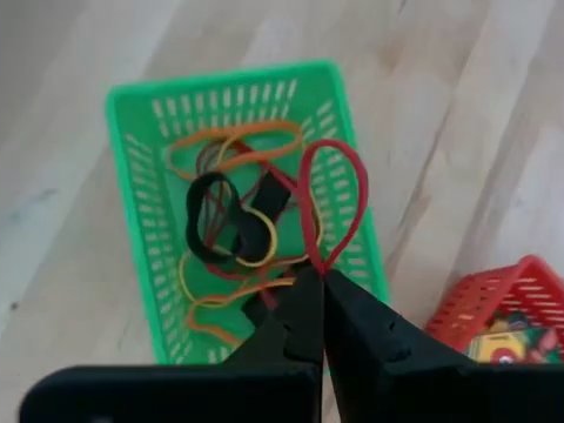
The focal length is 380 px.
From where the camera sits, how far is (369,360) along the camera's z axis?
63 millimetres

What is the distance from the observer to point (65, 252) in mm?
215

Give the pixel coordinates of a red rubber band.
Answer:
[333,206]

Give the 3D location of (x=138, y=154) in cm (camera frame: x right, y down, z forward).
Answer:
(-7.1, -2.8, 18.8)

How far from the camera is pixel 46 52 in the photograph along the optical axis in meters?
0.221

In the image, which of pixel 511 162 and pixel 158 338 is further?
pixel 511 162

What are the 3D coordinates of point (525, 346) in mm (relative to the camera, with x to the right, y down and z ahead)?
(144, 80, 220)

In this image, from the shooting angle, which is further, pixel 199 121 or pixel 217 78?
pixel 199 121

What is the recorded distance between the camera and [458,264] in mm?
260

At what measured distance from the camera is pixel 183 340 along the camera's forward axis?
0.687 feet

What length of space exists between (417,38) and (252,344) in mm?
268

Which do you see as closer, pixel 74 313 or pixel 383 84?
pixel 74 313

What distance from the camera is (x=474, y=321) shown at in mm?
203

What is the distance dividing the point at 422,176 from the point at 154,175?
17.3 centimetres

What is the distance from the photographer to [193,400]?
0.115ft

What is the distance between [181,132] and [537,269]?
8.50 inches

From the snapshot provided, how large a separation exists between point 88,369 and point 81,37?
9.65 inches

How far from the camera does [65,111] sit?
220 mm
